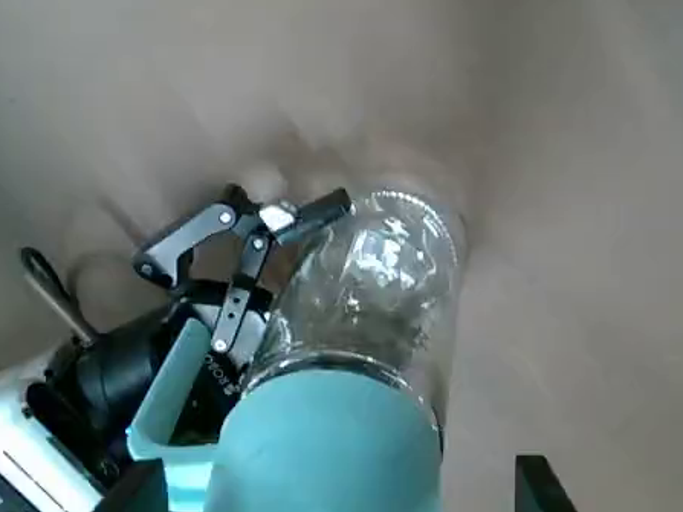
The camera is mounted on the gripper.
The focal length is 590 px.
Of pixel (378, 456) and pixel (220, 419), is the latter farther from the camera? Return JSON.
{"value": true}

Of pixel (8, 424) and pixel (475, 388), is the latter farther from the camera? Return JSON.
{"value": true}

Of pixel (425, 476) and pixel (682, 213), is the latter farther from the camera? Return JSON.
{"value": true}

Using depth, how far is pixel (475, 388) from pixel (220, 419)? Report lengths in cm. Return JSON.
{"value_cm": 14.3}

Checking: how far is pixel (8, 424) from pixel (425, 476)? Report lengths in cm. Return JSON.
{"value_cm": 16.6}

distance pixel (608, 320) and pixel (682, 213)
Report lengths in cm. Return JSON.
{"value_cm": 6.6}

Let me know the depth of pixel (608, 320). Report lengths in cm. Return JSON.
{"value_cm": 30.6}

